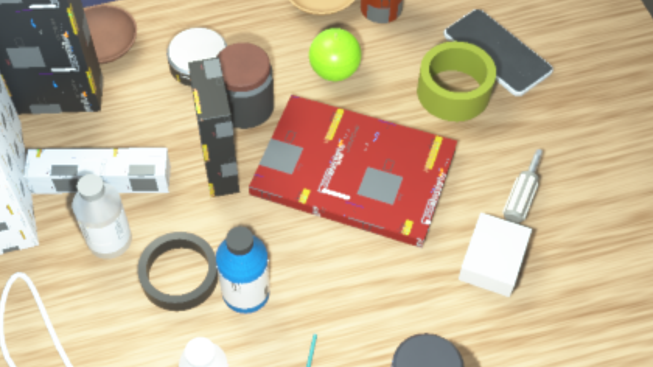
How far back from the lens is the box seen at (103, 162)? Answer: Looks like 1.21 metres.
The can seen at (192, 48) — depth? Answer: Close to 1.32 metres.
Depth of the surface at (167, 109) from the viewer? Answer: Looks like 1.31 metres.
What distance is the surface at (314, 185) from the camera at? Answer: Approximately 1.22 metres.
Is the surface at (401, 5) out past 0.81 metres from the camera? Answer: Yes
I'd like the distance from the camera to the surface at (261, 221). Answer: The camera is 1.21 metres from the surface at (261, 221).
